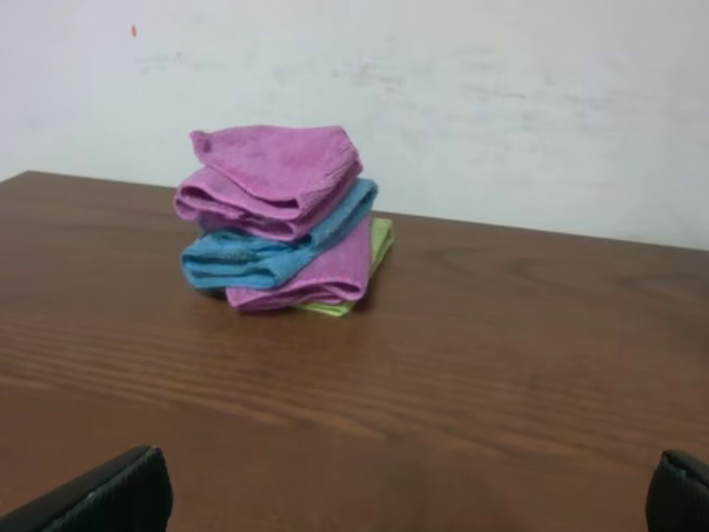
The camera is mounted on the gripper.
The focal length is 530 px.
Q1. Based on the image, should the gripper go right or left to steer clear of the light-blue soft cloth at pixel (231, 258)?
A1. right

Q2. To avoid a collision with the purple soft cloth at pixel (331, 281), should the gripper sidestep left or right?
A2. right

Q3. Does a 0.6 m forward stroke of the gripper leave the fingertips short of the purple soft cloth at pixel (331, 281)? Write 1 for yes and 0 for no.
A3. 0

